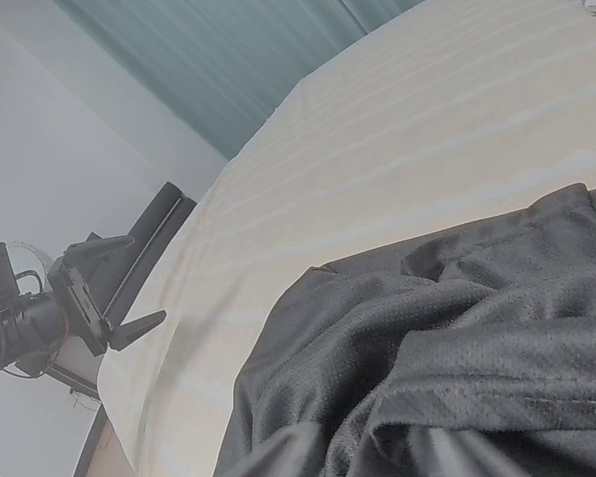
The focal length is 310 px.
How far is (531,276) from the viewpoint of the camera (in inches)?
4.28

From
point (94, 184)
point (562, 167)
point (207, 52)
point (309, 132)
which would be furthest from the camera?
point (94, 184)

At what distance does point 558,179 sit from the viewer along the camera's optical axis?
0.443ft

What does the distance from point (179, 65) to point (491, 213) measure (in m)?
2.34

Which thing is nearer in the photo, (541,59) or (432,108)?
(541,59)

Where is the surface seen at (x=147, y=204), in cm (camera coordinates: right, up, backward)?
(-117.2, 26.6, -237.6)

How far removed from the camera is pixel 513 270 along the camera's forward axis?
0.12 m

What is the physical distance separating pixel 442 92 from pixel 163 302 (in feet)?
1.91

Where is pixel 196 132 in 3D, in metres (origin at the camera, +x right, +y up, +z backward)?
(-0.839, 0.849, -2.486)

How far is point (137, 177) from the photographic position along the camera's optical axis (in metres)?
2.35

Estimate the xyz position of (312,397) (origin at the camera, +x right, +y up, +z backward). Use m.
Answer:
(0.004, -0.065, -0.120)

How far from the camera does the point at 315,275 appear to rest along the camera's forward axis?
0.23 meters

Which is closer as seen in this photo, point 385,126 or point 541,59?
point 541,59

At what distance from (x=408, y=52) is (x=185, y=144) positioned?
87.57 inches

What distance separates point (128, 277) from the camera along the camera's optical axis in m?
2.09

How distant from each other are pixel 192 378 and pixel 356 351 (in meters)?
0.26

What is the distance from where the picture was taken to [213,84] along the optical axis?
199.7 cm

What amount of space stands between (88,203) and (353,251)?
2.49m

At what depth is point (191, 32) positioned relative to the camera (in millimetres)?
1718

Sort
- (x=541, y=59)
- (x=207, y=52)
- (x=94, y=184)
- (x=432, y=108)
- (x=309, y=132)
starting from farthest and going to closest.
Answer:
(x=94, y=184), (x=207, y=52), (x=309, y=132), (x=432, y=108), (x=541, y=59)

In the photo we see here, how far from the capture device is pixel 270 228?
1.342 ft

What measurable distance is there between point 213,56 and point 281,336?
2.07 m

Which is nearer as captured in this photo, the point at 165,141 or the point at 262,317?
the point at 262,317
